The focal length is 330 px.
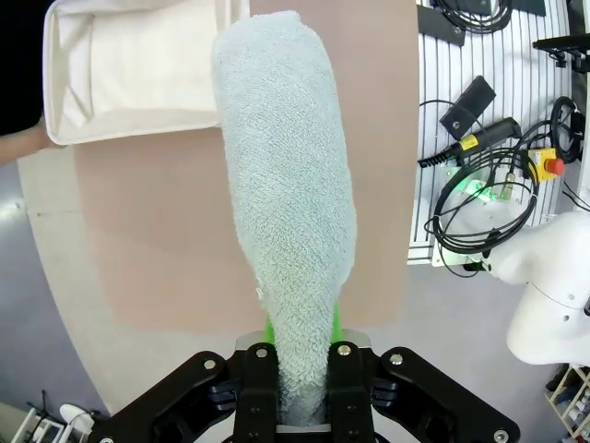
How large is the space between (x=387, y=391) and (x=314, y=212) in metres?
0.077

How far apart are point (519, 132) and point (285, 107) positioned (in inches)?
27.16

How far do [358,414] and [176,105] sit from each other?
499mm

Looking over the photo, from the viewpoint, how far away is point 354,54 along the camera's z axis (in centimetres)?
46.0

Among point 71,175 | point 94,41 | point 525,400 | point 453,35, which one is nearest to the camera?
point 94,41

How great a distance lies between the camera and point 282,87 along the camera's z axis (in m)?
0.155

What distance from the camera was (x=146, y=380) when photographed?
6.096ft

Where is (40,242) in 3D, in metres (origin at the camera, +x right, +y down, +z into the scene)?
(-1.424, 0.093, 1.498)

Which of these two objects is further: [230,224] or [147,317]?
[147,317]

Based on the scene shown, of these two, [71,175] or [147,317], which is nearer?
[147,317]

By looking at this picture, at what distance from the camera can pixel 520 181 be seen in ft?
2.204

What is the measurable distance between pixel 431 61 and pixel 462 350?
186.9cm

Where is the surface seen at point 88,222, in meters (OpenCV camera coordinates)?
(-0.381, -0.005, 0.543)

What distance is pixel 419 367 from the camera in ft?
0.339

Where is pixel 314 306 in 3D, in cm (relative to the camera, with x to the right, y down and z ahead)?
(0.8, 3.1, 12.6)

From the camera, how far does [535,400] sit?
2.214m

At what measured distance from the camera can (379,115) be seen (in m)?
0.497

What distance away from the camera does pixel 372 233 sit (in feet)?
1.869

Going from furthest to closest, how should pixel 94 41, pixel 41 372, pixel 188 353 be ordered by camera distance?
pixel 41 372
pixel 188 353
pixel 94 41

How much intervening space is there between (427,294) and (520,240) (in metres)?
1.300

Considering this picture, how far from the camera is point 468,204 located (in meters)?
0.633

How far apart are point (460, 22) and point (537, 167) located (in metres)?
0.366
